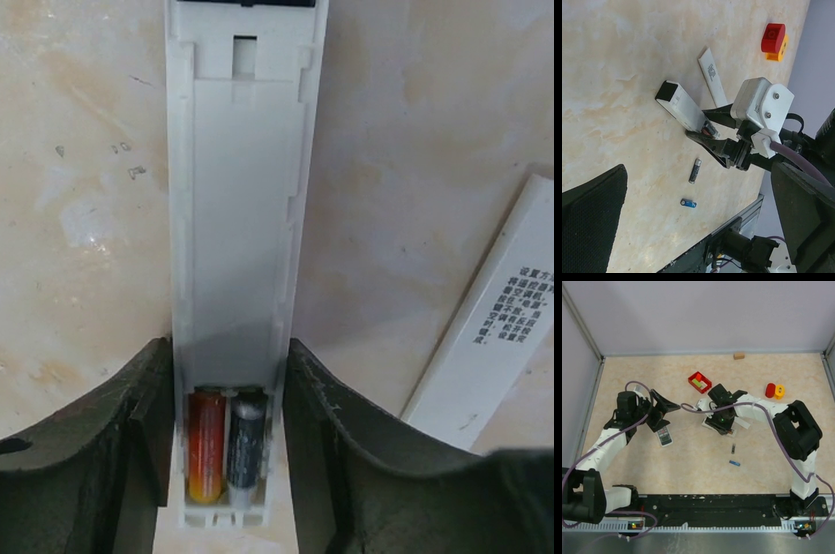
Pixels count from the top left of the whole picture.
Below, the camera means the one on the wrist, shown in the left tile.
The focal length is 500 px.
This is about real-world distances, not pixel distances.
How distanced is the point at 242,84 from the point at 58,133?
0.05 meters

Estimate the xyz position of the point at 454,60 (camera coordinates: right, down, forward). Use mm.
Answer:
(40, -50, 117)

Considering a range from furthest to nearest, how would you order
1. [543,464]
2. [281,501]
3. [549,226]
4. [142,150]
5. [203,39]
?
[281,501] → [549,226] → [142,150] → [203,39] → [543,464]

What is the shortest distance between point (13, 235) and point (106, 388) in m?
0.06

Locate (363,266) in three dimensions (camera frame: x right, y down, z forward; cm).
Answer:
(2.4, -0.3, 14.2)

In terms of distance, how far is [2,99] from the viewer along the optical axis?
0.11 m

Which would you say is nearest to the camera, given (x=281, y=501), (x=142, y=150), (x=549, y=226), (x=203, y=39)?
(x=203, y=39)

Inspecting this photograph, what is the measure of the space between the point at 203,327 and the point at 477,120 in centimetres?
8.3

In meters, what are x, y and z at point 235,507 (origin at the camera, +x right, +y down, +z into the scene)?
(-0.013, 0.072, 0.155)

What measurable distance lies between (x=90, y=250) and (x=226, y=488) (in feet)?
0.27

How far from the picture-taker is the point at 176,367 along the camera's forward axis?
0.418 ft

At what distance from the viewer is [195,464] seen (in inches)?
5.65

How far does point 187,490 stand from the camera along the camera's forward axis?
0.500ft

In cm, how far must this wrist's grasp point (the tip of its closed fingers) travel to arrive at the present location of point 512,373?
9.5

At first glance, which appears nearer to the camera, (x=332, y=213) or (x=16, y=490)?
(x=16, y=490)

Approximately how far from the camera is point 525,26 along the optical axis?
0.12 m

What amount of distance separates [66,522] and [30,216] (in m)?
0.10

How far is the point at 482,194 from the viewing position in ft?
0.44

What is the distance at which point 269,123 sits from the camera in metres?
0.10

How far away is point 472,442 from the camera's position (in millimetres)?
183

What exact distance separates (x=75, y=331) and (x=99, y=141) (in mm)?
59

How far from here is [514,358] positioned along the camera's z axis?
16.5cm

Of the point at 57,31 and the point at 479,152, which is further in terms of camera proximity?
the point at 479,152

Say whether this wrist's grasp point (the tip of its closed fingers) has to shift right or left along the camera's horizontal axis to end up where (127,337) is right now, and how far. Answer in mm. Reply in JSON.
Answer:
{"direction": "left", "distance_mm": 30}

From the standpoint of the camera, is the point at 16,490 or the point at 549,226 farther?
the point at 549,226

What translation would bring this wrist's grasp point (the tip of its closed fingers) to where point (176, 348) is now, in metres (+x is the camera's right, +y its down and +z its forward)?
(-0.010, -0.004, -0.024)

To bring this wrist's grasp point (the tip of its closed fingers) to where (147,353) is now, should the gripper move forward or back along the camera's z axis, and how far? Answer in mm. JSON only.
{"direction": "back", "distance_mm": 25}
